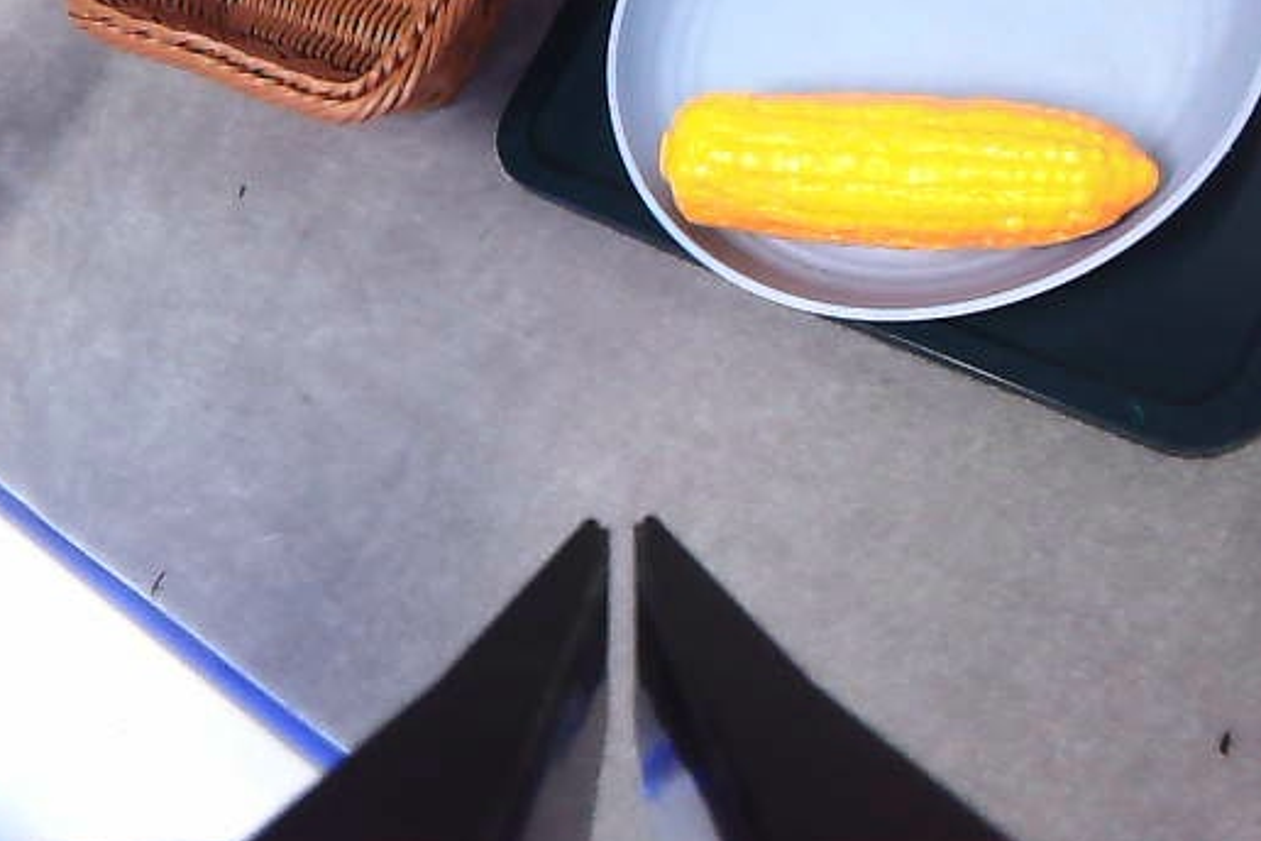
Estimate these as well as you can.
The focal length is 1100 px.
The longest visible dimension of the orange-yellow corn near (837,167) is 13 centimeters.
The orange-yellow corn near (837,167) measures 4 centimeters across.
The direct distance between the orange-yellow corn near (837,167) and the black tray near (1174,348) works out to 10 centimeters.
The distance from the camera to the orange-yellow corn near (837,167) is 31 centimeters.
